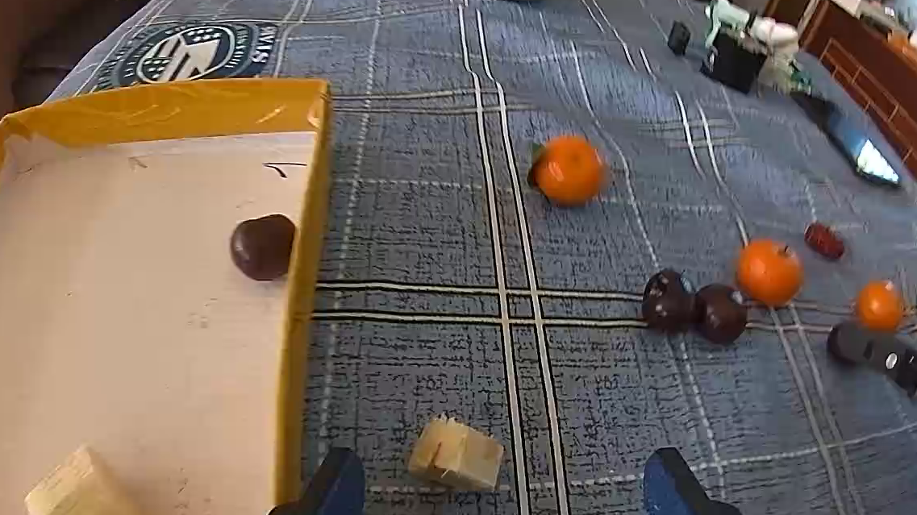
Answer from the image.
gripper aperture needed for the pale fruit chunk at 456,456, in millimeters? The true width of the pale fruit chunk at 456,456 is 28 millimeters.
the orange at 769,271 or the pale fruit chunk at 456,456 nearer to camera Between the orange at 769,271 and the pale fruit chunk at 456,456, the one that comes first in depth is the pale fruit chunk.
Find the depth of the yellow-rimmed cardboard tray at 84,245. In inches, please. From the lens, the yellow-rimmed cardboard tray at 84,245 is about 7.0 inches away.
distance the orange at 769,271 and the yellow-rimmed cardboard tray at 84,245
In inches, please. As the crow flies, the orange at 769,271 to the yellow-rimmed cardboard tray at 84,245 is 14.0 inches.
